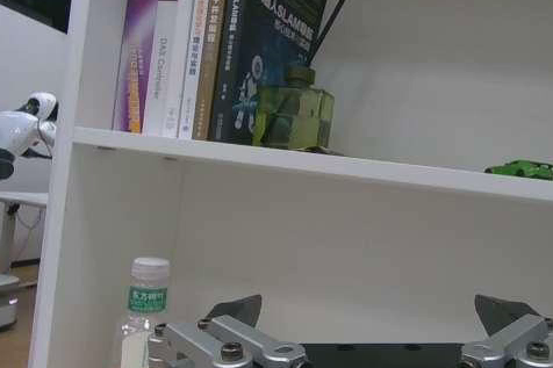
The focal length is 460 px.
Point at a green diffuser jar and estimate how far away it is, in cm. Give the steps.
Position in the image: (293, 112)
Edge pixels: (258, 103), (333, 112)
Size in the image = sqrt((333 - 258)^2 + (112 - 103)^2) = 76 px
Real size ≈ 9.7 cm
Depth = focal length * real size / size in the image = 460 * 9.7 / 76 = 58.7 cm
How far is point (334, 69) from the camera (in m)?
0.700
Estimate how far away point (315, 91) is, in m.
0.570
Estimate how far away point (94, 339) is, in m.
0.589
